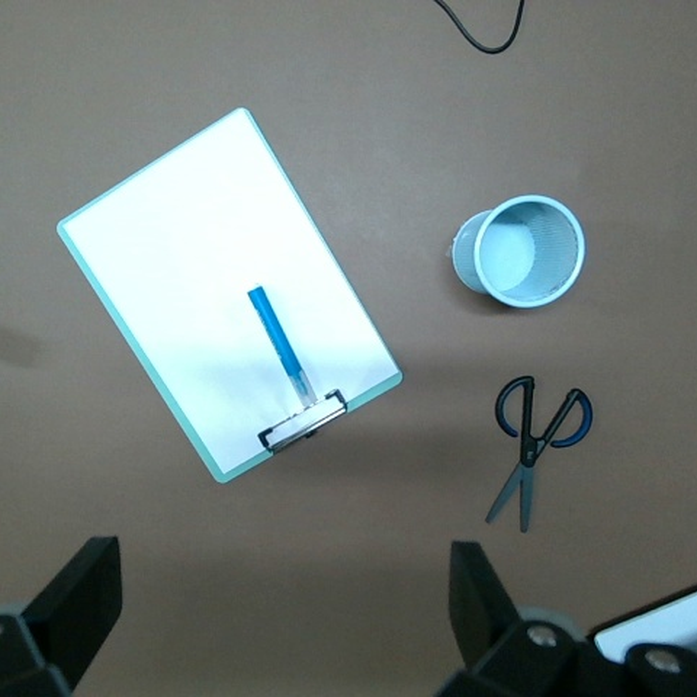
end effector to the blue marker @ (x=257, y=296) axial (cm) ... 39.1
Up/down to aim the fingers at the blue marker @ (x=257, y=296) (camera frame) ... up
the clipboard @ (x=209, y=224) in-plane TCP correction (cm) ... 10.1 left, then 13.8 up
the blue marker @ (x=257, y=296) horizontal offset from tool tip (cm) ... 5.3 left
